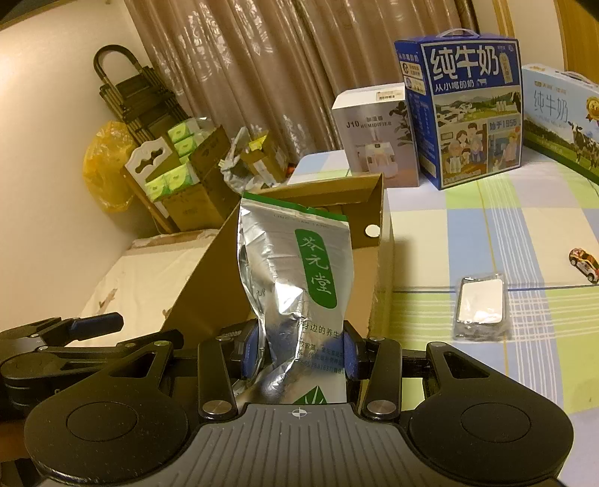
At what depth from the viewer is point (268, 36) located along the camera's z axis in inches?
45.39

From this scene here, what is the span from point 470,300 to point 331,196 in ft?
0.749

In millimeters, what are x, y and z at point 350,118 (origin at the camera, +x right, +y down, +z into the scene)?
(90, -249, 446)

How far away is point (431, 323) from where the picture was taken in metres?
0.313

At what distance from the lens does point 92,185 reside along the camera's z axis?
115.4 cm

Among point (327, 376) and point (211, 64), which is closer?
point (327, 376)

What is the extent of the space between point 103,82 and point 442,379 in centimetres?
198.6

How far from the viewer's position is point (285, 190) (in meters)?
0.399

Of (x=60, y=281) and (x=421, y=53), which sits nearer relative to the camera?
(x=421, y=53)

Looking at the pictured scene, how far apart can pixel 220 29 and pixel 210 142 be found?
764mm

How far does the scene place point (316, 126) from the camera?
1550mm

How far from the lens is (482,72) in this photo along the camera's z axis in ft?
1.024

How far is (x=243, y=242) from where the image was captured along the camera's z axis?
147 mm

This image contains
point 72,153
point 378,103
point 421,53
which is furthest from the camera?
point 72,153

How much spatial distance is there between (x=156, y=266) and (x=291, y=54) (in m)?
1.305

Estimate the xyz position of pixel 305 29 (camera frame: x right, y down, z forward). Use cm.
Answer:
(3.1, -114.6, 105.4)

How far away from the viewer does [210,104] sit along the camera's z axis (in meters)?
1.544

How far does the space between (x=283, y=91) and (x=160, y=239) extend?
106.8 cm

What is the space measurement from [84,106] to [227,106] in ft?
2.995

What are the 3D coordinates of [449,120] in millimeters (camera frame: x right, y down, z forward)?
(251, -232, 379)

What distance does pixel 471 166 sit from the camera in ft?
1.442

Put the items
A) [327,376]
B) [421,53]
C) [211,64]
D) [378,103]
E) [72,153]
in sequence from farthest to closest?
1. [211,64]
2. [72,153]
3. [378,103]
4. [421,53]
5. [327,376]
